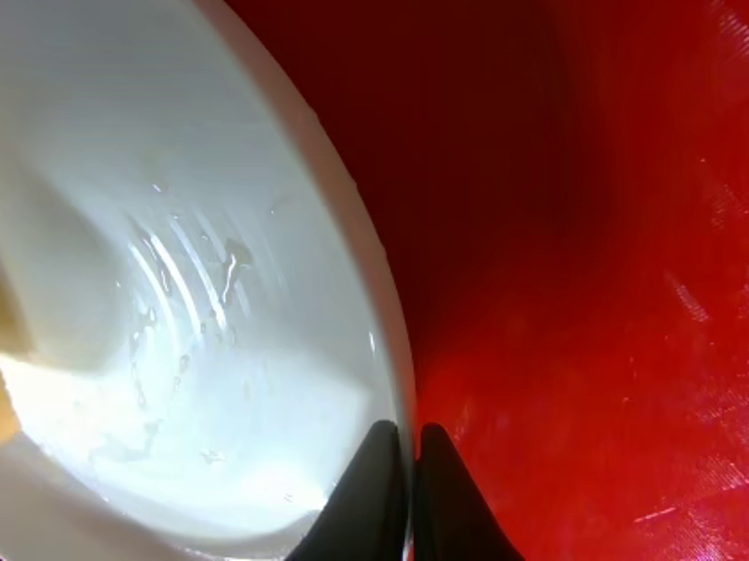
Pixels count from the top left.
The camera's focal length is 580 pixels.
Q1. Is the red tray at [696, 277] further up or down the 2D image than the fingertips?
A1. up

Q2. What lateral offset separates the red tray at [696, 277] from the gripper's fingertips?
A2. right: 4.1 cm

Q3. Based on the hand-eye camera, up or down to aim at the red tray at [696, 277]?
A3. up

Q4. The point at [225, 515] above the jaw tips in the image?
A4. no

